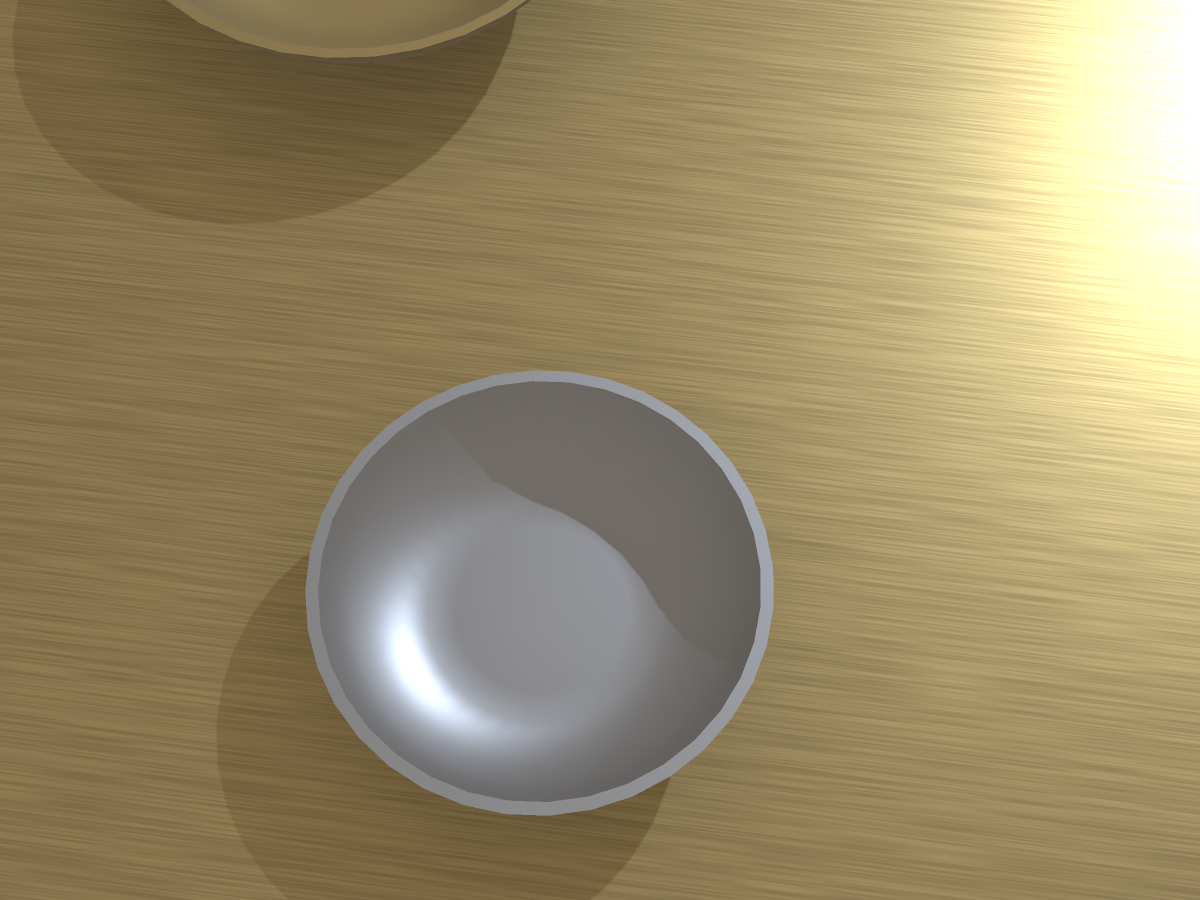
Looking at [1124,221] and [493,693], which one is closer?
[493,693]

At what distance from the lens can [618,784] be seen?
345 millimetres

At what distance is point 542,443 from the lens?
39.3 centimetres

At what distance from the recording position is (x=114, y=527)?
15.54 inches

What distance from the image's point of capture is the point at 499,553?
1.272 ft

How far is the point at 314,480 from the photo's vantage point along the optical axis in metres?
0.40

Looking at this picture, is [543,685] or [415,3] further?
[415,3]

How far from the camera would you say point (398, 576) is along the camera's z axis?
1.253 ft

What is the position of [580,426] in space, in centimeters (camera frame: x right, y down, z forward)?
(-0.5, -0.6, 39.0)

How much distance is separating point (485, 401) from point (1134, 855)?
0.621ft

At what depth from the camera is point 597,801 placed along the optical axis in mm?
342

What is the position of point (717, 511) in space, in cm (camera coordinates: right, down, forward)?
(2.9, 1.5, 37.8)

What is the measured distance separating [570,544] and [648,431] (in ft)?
0.11

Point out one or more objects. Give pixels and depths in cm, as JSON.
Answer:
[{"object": "bowl", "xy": [539, 593], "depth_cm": 38.4}]

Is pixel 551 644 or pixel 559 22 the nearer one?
pixel 551 644

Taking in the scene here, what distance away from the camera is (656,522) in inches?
15.30

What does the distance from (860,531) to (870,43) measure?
155mm

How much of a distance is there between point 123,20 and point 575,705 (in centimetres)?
25.0
